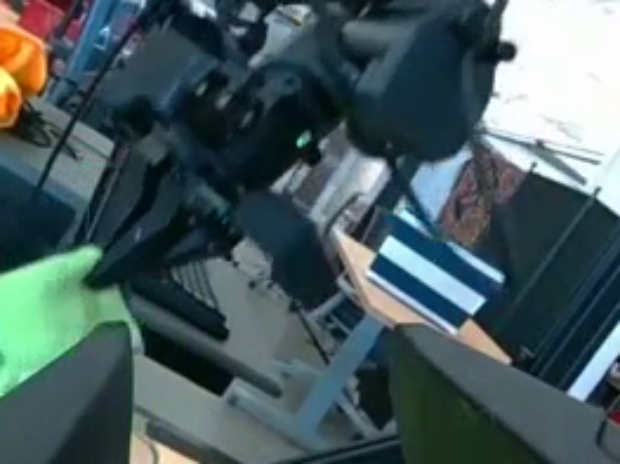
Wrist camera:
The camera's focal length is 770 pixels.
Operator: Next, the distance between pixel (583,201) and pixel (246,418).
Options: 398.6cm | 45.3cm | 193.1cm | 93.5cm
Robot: 193.1cm
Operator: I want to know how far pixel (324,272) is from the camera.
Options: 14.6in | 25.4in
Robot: 14.6in
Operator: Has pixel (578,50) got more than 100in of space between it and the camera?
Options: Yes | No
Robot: Yes
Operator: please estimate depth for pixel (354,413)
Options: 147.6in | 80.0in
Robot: 147.6in
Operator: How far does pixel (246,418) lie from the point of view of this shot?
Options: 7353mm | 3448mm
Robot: 3448mm
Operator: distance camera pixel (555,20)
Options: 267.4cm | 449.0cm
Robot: 449.0cm
